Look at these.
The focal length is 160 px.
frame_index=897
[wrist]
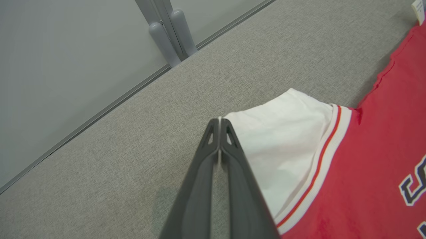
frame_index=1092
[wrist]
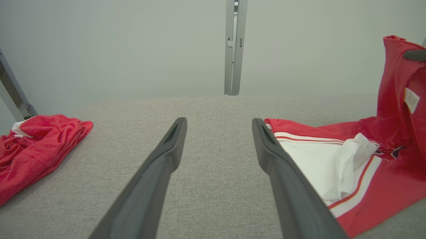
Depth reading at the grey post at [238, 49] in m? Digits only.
0.727
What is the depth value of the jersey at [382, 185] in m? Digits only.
0.215
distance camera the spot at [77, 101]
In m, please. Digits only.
0.797
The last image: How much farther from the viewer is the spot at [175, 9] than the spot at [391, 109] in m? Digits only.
0.383
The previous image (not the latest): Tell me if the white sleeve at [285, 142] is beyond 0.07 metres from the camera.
yep
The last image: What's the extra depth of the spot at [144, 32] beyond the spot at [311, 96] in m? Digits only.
0.176
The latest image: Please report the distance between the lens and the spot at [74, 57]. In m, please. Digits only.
0.693
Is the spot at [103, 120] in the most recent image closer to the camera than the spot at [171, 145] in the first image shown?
nope
